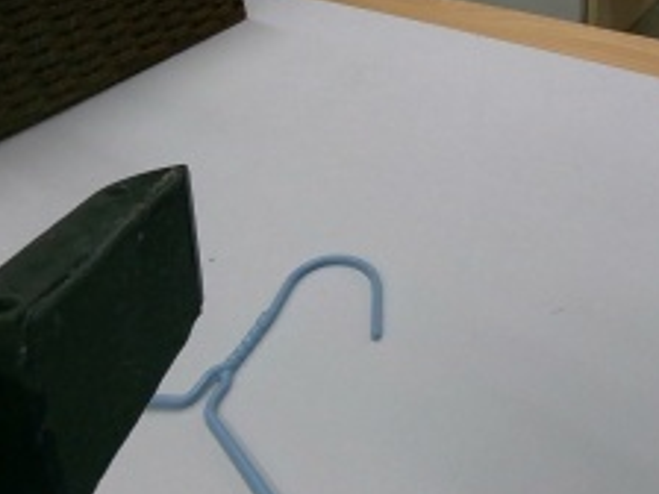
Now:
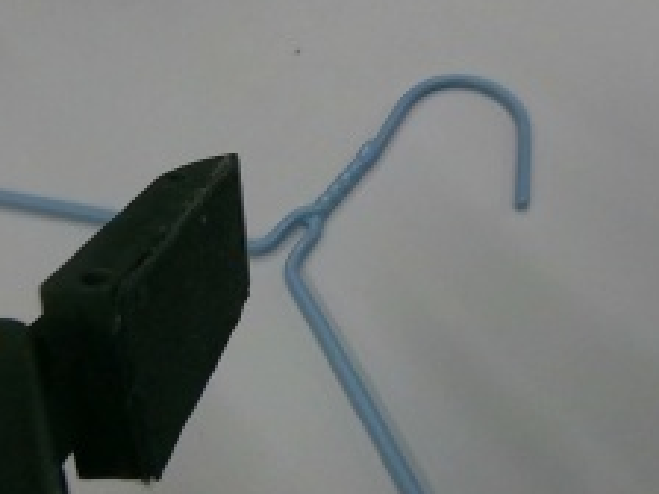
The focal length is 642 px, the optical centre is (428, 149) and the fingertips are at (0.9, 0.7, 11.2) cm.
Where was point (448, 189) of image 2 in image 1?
[324, 336]
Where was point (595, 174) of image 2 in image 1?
[429, 306]
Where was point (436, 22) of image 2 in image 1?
[311, 221]
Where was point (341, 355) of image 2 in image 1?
[249, 466]
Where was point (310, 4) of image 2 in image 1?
[219, 224]
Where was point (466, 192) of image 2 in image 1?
[338, 337]
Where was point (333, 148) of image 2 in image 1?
[239, 322]
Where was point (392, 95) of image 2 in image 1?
[280, 277]
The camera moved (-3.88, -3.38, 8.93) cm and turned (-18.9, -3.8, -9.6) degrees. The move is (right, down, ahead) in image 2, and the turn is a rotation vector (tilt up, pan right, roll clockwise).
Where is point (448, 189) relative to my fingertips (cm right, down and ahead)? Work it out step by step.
In image 1: (324, 336)
Lens distortion: small
Without the rotation = (324, 336) rotated by (18.9, 3.8, 9.6) degrees = (359, 104)
Parallax in x = 359 − 448 = -89 px
Pixels from centre = 359 − 428 = -69 px
Depth = (focal length × move right − pixels from centre × move ahead) ÷ parallax = (642 × (-3.88) − (-69) × 8.93) ÷ (-89) = (-2490.96 − (-616.17)) ÷ (-89) = -1874.79 ÷ (-89) = 21.1 cm
Right of the camera = (x − centre x) × depth ÷ focal length = (448 − 428) × 21.1 ÷ 642 = 0.7 cm
Down from the camera = (y − centre y) × depth ÷ focal length = (189 − 149) × 21.1 ÷ 642 = 1.3 cm
From the fingertips = (right, down, depth) − fingertips = (0.7, 1.3, 21.1) − (0.9, 0.7, 11.2) = (-0.2, 0.6, 9.9) cm
If I closed now, would that point be between the fingertips? no
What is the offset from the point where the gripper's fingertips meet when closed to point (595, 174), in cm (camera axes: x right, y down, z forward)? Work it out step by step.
In image 1: (429, 306)
Lens distortion: small
Without the rotation = (429, 306) rotated by (18.9, 3.8, 9.6) degrees = (463, 94)
Parallax in x = 463 − 595 = -132 px
Pixels from centre = 463 − 428 = 35 px
Depth = (focal length × move right − pixels from centre × move ahead) ÷ parallax = (642 × (-3.88) − 35 × 8.93) ÷ (-132) = (-2490.96 − 312.55) ÷ (-132) = -2803.51 ÷ (-132) = 21.2 cm
Right of the camera = (x − centre x) × depth ÷ focal length = (595 − 428) × 21.2 ÷ 642 = 5.5 cm
Down from the camera = (y − centre y) × depth ÷ focal length = (174 − 149) × 21.2 ÷ 642 = 0.8 cm
From the fingertips = (right, down, depth) − fingertips = (5.5, 0.8, 21.2) − (0.9, 0.7, 11.2) = (4.6, 0.1, 10.0) cm
If I closed now, would that point be between the fingertips? no
